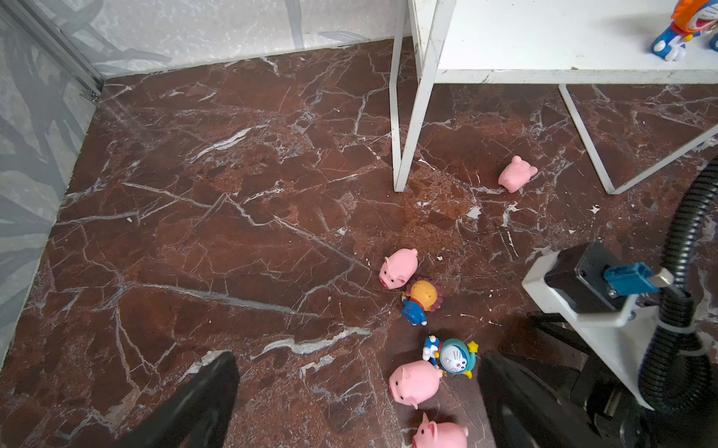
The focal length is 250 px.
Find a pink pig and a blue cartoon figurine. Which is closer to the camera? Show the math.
Pink pig: at (519, 171), depth ≈ 32.4 cm
Blue cartoon figurine: at (450, 353), depth ≈ 23.9 cm
Comparison: 23.9 < 32.4
Answer: blue cartoon figurine
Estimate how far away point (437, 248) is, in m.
0.31
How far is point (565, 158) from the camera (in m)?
0.36
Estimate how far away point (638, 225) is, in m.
0.32
